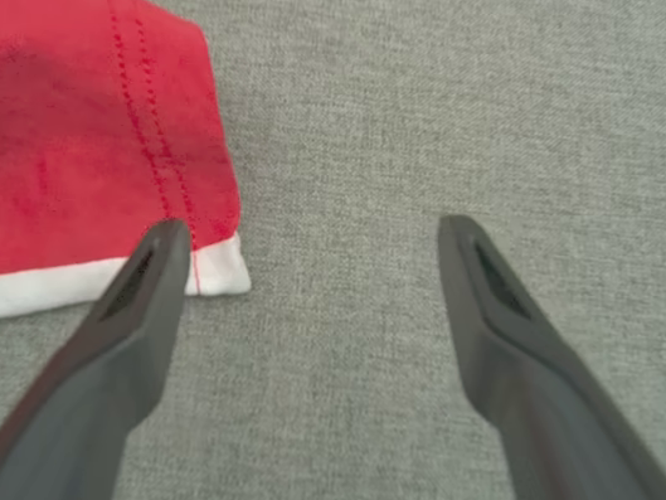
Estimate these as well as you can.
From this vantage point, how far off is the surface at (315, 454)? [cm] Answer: ~14.4 cm.
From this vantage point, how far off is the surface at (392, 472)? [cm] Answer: ~14.5 cm.
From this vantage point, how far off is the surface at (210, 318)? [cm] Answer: ~14.6 cm.
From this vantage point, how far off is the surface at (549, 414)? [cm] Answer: ~7.5 cm.
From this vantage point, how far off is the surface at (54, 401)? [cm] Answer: ~7.1 cm.
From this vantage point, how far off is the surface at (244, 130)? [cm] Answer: ~15.7 cm.
